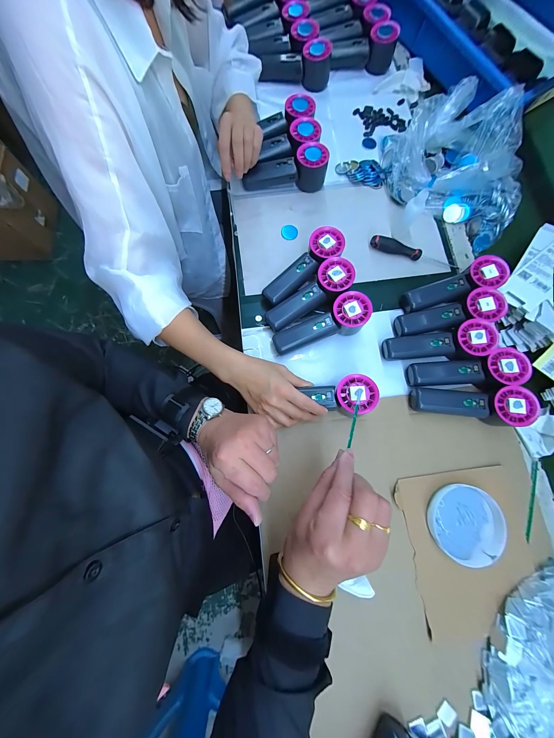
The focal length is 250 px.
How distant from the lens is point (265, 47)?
1.721 feet

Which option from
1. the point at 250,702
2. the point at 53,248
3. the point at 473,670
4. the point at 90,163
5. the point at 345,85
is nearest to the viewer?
the point at 250,702

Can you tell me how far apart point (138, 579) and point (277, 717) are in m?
0.170

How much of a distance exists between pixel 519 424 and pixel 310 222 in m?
0.465

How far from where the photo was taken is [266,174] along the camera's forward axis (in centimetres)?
45.5

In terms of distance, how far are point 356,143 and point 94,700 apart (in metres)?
0.805

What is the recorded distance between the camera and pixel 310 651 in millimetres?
228

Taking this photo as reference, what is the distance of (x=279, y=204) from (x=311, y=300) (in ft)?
0.752

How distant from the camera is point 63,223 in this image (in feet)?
4.159

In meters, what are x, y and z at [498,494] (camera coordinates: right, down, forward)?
(0.326, 0.185, 0.365)

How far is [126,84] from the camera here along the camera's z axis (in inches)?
11.36

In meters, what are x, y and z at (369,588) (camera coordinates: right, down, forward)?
(0.111, 0.265, 0.298)

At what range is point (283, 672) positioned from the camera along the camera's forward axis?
0.218 meters

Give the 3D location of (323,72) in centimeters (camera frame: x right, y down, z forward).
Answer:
(9.8, -63.3, 52.7)

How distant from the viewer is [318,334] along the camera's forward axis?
0.387 m

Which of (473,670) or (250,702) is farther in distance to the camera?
(473,670)

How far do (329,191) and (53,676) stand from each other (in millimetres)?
666

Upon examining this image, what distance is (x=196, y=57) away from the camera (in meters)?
0.425

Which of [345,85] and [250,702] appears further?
[345,85]

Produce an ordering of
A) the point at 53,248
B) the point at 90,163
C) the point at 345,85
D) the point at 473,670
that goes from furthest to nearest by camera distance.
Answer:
the point at 53,248 > the point at 345,85 > the point at 473,670 > the point at 90,163

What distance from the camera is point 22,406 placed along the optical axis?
0.536 feet

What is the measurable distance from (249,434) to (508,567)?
0.419m

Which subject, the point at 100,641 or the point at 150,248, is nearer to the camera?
the point at 100,641
